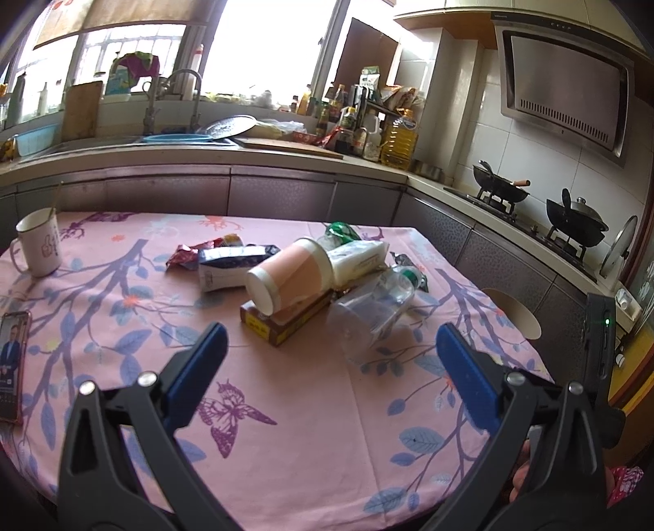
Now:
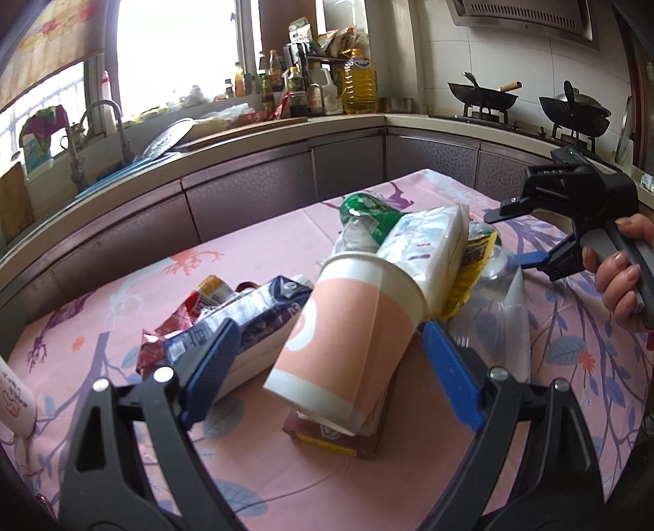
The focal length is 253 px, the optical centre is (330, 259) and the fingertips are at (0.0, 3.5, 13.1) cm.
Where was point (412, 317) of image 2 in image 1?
[323, 277]
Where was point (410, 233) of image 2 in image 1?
[347, 246]
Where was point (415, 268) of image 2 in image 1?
[335, 257]
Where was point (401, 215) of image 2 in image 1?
[355, 240]
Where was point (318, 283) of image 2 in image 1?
[287, 245]
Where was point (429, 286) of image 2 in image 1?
[338, 268]
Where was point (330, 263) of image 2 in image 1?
[297, 240]
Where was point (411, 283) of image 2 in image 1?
[328, 261]
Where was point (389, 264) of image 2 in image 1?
[320, 247]
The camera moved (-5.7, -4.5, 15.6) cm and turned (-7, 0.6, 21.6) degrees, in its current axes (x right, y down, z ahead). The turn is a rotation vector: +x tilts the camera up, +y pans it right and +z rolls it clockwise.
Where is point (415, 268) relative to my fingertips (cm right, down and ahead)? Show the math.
In image 1: (335, 257)
Lens distortion: small
With the camera's turn undone = (335, 257) rotated by (7, -0.6, -21.6) degrees = (326, 225)
Disparity in x = 326 - 415 = -89 px
Pixels from centre = 326 - 330 = -4 px
Depth = (focal length × move right - pixels from centre × move ahead) / disparity = (253 × (-5.7) - (-4) × 15.6) / (-89) = (-1442.1 - (-62.4)) / (-89) = -1379.7 / (-89) = 15.5 cm
Right of the camera ≈ 5.4 cm
Down from the camera ≈ 0.6 cm
Offset = (right, down, depth) - fingertips = (5.4, 0.6, 15.5) - (0.0, 3.5, 13.1) = (5.4, -2.9, 2.4) cm
Would the fingertips close on that exact spot? no
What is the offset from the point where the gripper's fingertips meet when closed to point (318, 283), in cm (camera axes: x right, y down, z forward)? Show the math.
In image 1: (287, 245)
Lens distortion: small
With the camera's turn undone = (287, 245) rotated by (7, -0.6, -21.6) degrees = (276, 232)
Disparity in y = 232 - 283 = -51 px
Pixels from centre = 232 - 259 = -27 px
Depth = (focal length × move down - pixels from centre × move ahead) / disparity = (253 × (-4.5) - (-27) × 15.6) / (-51) = (-1138.5 - (-421.2)) / (-51) = -717.3 / (-51) = 14.1 cm
Right of the camera = (x - centre x) × depth / focal length = (318 - 330) × 14.1 / 253 = -0.7 cm
Down from the camera = (y - centre y) × depth / focal length = (283 - 259) × 14.1 / 253 = 1.3 cm
Offset = (right, down, depth) - fingertips = (-0.7, 1.3, 14.1) - (0.0, 3.5, 13.1) = (-0.7, -2.2, 1.0) cm
Would the fingertips close on that exact spot? no
